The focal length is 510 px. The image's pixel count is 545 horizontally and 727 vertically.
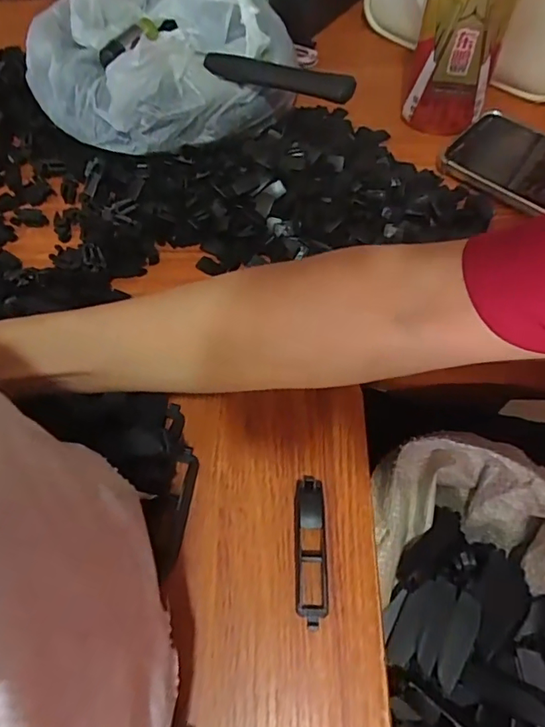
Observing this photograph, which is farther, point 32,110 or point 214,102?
point 32,110

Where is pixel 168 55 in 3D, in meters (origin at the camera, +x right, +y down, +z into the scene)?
(-0.077, -0.228, 0.365)

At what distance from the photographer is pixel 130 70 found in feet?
1.193

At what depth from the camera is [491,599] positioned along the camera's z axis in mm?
408

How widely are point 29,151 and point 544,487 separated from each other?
498 mm

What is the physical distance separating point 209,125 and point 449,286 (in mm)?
270

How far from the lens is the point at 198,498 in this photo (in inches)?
12.45

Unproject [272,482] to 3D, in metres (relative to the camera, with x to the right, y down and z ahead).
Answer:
(-0.001, 0.074, 0.320)

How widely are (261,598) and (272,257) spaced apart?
0.239m

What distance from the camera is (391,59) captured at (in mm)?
521

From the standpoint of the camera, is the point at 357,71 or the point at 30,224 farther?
the point at 357,71

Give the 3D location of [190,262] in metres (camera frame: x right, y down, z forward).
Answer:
(-0.066, -0.081, 0.401)

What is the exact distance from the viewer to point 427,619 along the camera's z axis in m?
0.386

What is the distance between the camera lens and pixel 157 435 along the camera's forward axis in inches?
11.01

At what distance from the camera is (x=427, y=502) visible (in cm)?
42.7

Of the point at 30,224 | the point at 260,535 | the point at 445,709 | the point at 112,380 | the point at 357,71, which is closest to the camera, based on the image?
the point at 112,380

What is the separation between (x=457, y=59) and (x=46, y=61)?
1.138ft

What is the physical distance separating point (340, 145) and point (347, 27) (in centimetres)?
19.7

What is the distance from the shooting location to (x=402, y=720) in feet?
1.267

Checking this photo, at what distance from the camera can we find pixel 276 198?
39.9cm

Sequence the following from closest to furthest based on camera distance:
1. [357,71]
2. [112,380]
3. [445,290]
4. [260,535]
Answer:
1. [445,290]
2. [112,380]
3. [260,535]
4. [357,71]

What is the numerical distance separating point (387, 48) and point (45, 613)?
0.586 meters

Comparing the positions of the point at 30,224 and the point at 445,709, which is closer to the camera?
the point at 445,709
